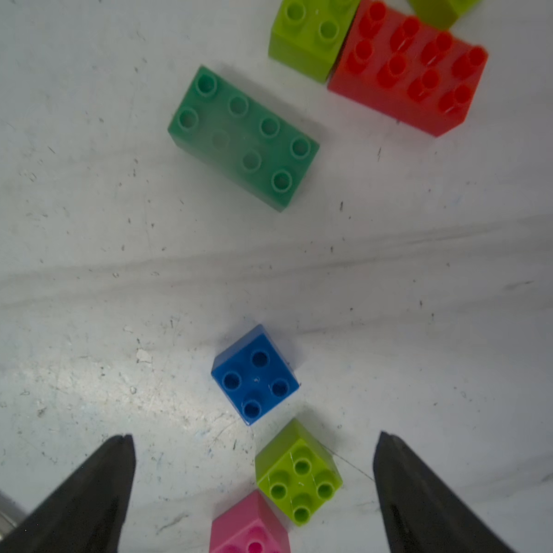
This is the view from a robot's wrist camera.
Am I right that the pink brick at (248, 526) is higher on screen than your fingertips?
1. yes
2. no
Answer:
2
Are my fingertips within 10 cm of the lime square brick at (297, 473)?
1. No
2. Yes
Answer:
2
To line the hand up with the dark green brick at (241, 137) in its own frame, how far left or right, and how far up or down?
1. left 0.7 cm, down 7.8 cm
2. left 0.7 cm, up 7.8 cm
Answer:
2
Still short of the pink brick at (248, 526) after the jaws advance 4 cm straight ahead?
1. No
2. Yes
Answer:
1
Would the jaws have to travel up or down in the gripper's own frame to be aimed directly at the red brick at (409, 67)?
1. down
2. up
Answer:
2
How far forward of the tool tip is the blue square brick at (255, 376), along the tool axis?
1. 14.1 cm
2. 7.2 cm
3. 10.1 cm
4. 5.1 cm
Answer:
4
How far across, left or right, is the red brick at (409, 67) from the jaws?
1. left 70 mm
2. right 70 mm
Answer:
2
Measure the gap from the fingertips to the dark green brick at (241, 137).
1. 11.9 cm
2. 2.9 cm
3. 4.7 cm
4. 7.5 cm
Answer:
1
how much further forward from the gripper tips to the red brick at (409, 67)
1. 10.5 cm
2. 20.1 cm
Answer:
1
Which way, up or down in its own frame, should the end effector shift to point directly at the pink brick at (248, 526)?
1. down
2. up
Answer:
1
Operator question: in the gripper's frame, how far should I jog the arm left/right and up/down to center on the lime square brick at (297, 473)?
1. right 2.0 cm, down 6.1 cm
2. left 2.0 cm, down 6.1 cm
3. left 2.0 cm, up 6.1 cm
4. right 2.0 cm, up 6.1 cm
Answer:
1
